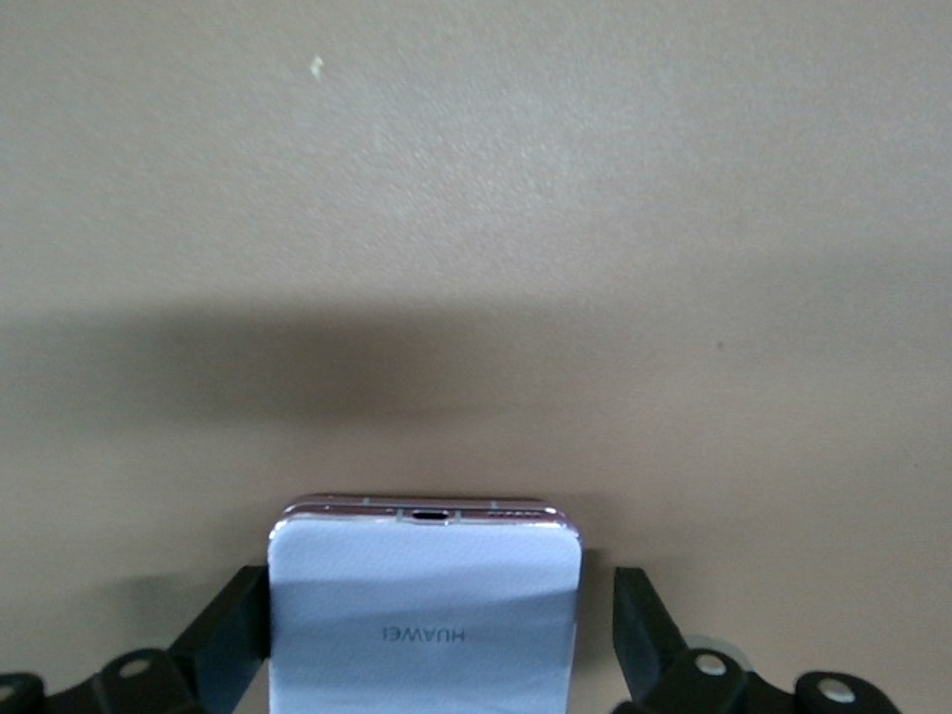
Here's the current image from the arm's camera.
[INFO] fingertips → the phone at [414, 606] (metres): 0.030
